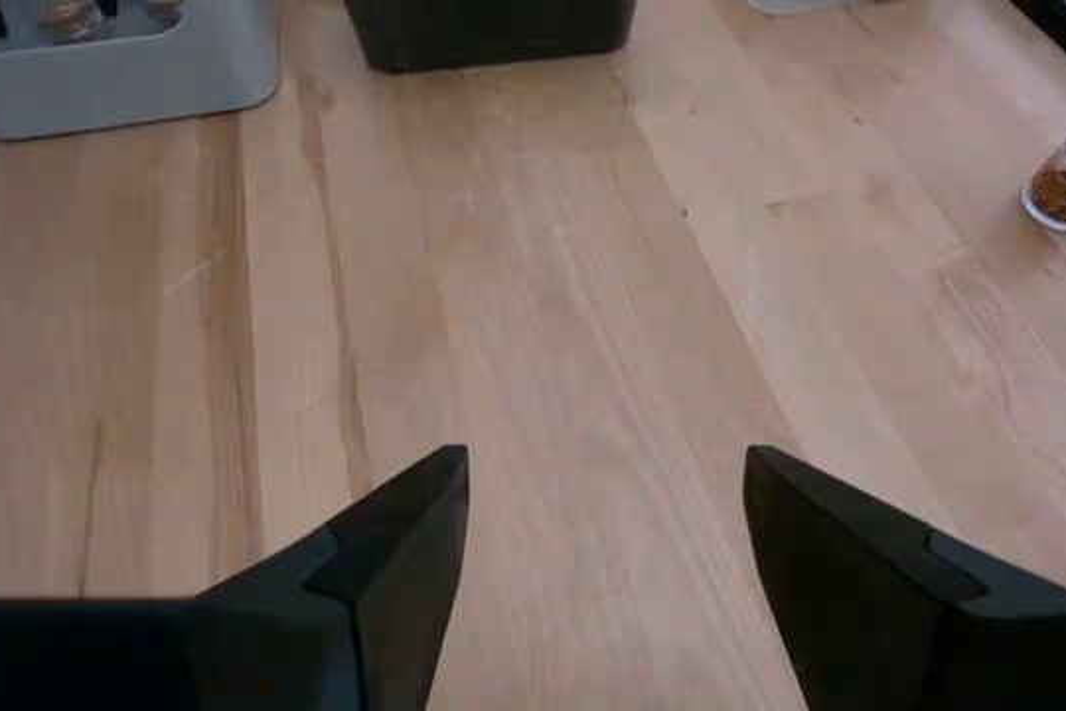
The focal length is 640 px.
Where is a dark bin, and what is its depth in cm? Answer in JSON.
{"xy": [421, 36], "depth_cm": 38.9}
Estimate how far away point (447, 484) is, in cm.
8.7
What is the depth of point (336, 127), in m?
0.388
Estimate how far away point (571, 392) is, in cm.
29.8
